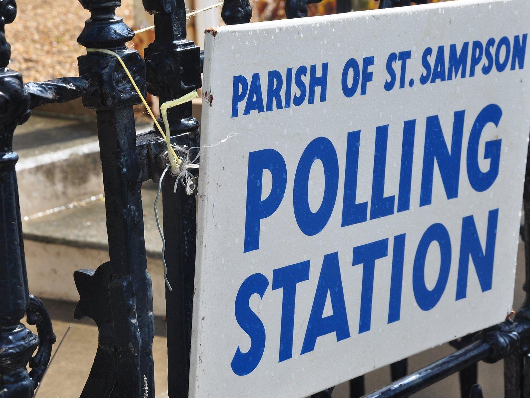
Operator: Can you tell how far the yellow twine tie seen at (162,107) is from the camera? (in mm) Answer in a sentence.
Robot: Along the camera's viewing axis, the yellow twine tie seen at (162,107) is 1511 millimeters out.
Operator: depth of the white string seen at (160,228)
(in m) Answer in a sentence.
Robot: The white string seen at (160,228) lies at roughly 1.480 meters from the camera.
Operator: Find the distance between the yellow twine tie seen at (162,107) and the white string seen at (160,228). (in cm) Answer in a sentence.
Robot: The yellow twine tie seen at (162,107) and the white string seen at (160,228) are 15.3 centimeters apart.
